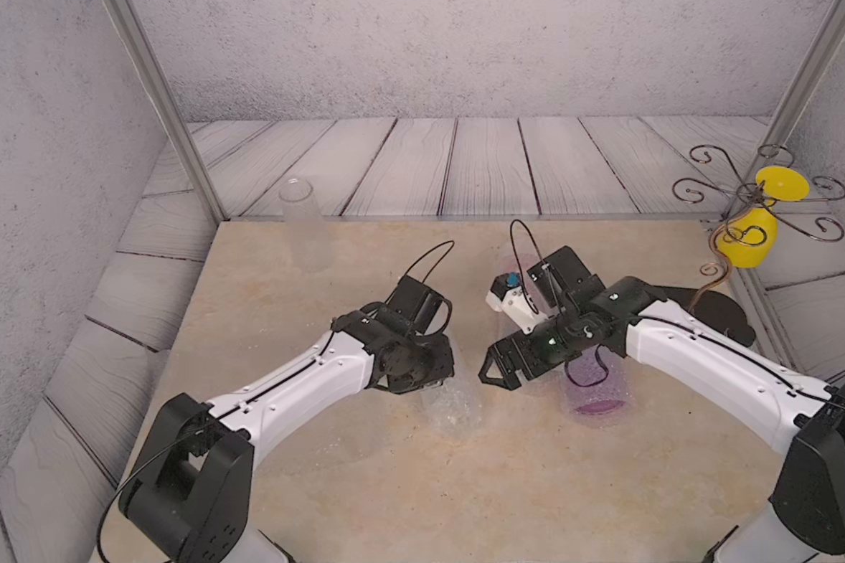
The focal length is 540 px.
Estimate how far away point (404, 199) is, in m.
1.24
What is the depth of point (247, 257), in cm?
117.7
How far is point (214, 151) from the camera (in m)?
1.13
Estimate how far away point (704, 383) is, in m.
0.52
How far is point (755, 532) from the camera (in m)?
0.56
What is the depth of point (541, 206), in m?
1.26
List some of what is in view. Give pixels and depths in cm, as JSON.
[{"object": "clear glass vase", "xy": [302, 214], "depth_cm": 102.4}, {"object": "black wire glass stand", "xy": [750, 209], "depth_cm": 83.3}, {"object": "yellow plastic wine glass", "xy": [746, 242], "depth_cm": 74.7}]
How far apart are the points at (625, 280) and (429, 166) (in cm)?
62.9
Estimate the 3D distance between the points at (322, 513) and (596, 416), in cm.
46.8
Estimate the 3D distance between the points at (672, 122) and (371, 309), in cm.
75.3
